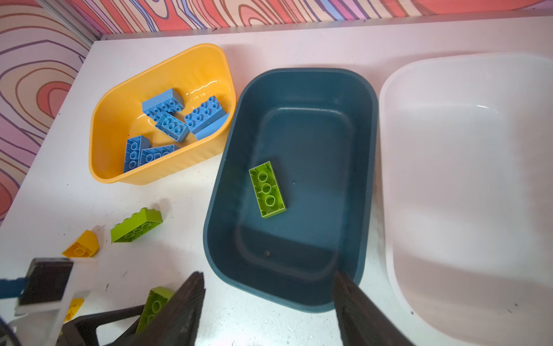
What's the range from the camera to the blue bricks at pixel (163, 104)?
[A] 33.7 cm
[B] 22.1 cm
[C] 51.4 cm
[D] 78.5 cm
[A]
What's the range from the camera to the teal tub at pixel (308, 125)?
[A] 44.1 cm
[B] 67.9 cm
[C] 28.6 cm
[C]
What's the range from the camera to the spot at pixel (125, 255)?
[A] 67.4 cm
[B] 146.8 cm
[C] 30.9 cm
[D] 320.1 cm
[C]
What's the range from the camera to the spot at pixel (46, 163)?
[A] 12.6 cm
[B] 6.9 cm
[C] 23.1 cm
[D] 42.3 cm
[D]
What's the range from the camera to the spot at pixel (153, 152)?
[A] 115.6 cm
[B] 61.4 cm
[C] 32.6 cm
[C]
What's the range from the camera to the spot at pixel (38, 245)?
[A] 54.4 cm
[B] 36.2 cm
[B]
